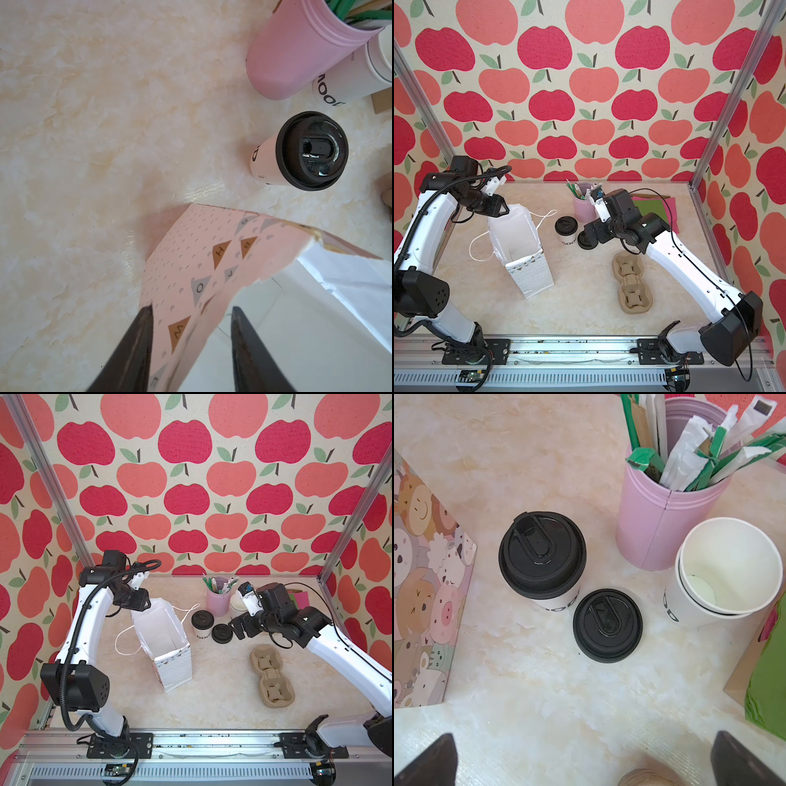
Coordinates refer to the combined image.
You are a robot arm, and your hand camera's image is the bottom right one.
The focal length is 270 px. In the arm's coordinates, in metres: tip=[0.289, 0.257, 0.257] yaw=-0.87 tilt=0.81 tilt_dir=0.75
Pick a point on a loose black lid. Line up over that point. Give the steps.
Loose black lid: at (608, 625)
Going straight down, the gripper lands at: (590, 711)
Gap right in the picture ~ 0.023 m
Gap up in the picture ~ 0.094 m
Picture right, in the arm's axes = (cos(yaw), sin(yaw)) = (cos(-0.87), sin(-0.87)) = (0.645, -0.764)
Picture up, in the arm's axes = (-sin(yaw), cos(yaw)) = (0.764, 0.645)
Move = gap right * picture right + gap up * picture up = 0.023 * (0.645, -0.764) + 0.094 * (0.764, 0.645) = (0.087, 0.043) m
New position = tip + move = (0.289, 0.257) + (0.087, 0.043) = (0.376, 0.300) m
Distance to move = sqrt(0.087**2 + 0.043**2) = 0.097 m
Lined up before the move (within 0.02 m)? 0.097 >= 0.02, so no
